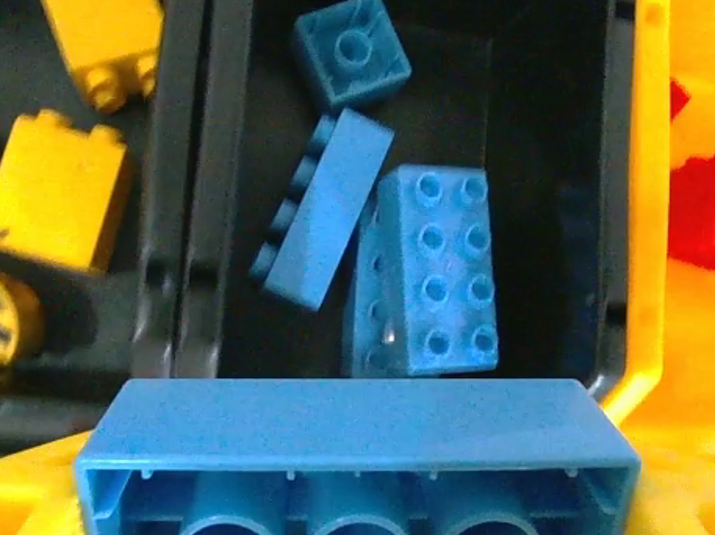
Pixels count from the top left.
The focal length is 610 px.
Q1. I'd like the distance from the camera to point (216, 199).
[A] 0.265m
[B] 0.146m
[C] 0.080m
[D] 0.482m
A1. [B] 0.146m

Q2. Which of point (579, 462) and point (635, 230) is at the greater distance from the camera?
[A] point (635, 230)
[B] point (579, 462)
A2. [A] point (635, 230)

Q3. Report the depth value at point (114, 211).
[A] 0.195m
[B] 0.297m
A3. [A] 0.195m

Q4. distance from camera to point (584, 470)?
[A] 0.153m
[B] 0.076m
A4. [B] 0.076m

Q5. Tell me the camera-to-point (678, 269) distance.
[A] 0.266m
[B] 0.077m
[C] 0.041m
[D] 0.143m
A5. [A] 0.266m

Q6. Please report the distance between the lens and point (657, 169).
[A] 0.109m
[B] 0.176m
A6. [B] 0.176m

